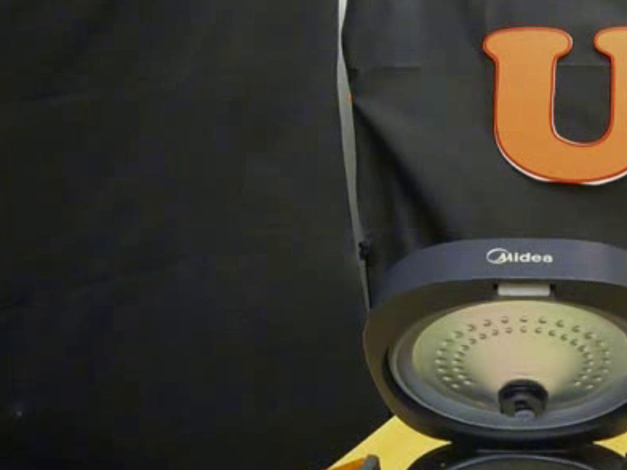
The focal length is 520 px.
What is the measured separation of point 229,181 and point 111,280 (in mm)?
284

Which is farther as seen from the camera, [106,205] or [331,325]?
[331,325]

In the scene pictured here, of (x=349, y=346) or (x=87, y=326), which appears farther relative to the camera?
(x=349, y=346)

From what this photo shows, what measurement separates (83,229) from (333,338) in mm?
581

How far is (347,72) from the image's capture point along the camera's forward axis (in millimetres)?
1012

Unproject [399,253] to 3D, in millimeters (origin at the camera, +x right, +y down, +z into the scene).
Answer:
(177, 43, 1048)

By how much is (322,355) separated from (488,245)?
0.844m

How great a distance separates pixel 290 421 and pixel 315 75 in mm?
793

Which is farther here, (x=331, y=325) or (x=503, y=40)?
(x=331, y=325)

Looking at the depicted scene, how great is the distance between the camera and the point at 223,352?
93.3 cm

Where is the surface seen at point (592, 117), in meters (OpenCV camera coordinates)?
(0.438, -0.225, 0.715)

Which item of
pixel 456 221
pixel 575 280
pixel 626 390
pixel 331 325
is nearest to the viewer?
pixel 575 280

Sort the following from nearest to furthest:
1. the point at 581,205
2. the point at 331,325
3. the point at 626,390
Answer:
1. the point at 626,390
2. the point at 581,205
3. the point at 331,325

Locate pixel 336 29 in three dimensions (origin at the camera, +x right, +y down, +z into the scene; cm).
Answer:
(1.6, -46.8, 97.1)

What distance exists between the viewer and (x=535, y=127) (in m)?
0.786

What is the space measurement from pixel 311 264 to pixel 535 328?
2.412 feet

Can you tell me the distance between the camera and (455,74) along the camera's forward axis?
0.876 metres

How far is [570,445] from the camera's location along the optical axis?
1.233ft

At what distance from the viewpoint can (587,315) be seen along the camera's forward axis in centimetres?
27.9

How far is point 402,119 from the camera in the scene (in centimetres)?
95.9

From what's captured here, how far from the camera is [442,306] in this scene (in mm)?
301

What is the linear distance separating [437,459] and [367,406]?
2.552 feet

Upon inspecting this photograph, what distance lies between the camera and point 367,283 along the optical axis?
1.123 metres
